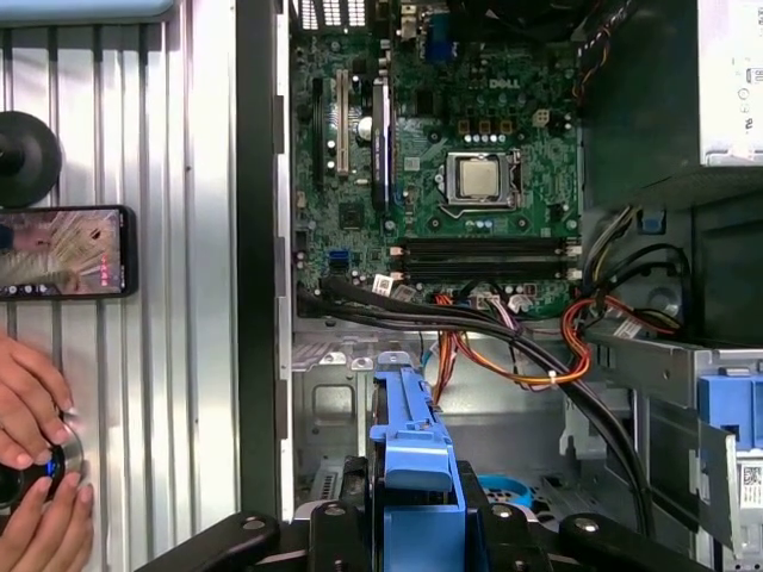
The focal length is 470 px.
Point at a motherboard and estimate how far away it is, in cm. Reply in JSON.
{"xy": [435, 143], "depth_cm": 40.2}
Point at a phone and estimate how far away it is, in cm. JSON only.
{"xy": [67, 253], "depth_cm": 40.0}
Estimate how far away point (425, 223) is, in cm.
40.1
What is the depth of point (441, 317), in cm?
33.5
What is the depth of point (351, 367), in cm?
26.2
